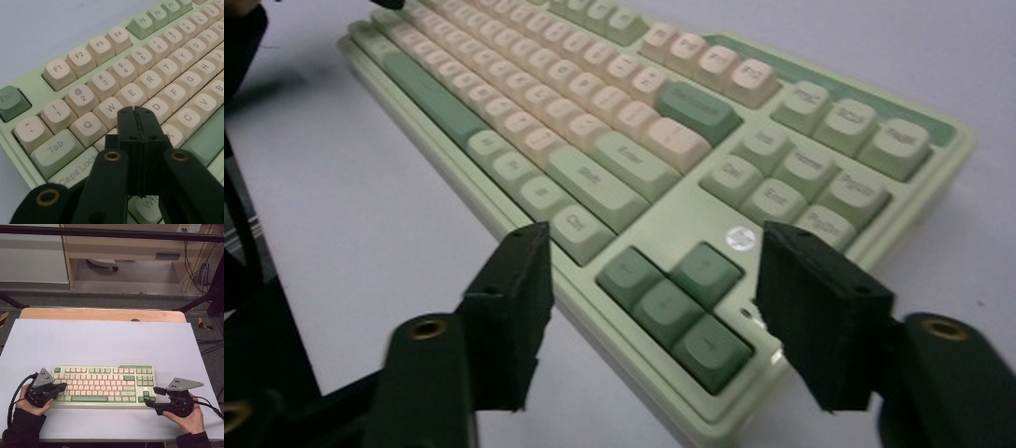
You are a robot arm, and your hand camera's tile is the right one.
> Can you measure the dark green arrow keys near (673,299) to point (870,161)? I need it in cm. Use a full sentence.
The distance separating the dark green arrow keys near (673,299) and point (870,161) is roughly 9 cm.
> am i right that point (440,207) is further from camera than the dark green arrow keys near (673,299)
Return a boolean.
True
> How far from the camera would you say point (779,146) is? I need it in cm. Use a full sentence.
The camera is separated from point (779,146) by 16 cm.
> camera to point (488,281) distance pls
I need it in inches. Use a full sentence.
The distance from the camera to point (488,281) is 3 in.
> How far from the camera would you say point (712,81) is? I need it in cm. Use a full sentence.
The range from the camera to point (712,81) is 19 cm.
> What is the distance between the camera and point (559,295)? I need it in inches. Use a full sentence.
Point (559,295) appears at a camera distance of 6 in.
